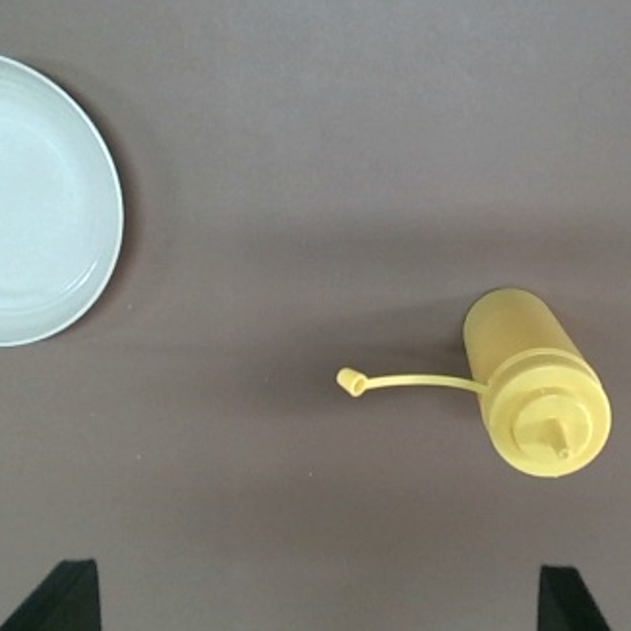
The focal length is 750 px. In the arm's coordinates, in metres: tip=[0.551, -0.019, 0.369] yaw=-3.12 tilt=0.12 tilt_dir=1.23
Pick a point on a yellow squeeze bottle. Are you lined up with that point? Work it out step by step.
Yellow squeeze bottle: at (544, 403)
Where the gripper would land: (375, 274)
Offset right in the image ≈ 0.083 m
Offset up in the image ≈ -0.025 m
Image right, in the arm's axes = (cos(yaw), sin(yaw)) = (cos(-3.12), sin(-3.12)) = (-1.000, -0.022)
Image up, in the arm's axes = (-sin(yaw), cos(yaw)) = (0.022, -1.000)
Move = offset right × image right + offset up × image up = 0.083 × (-1.000, -0.022) + (-0.025) × (0.022, -1.000) = (-0.084, 0.023) m
Goal = tip + move = (0.551, -0.019) + (-0.084, 0.023) = (0.467, 0.004) m
Distance to move = √((-0.084)² + 0.023²) = 0.087 m
Lined up (within 0.02 m)? 0.087 ≥ 0.02, so no
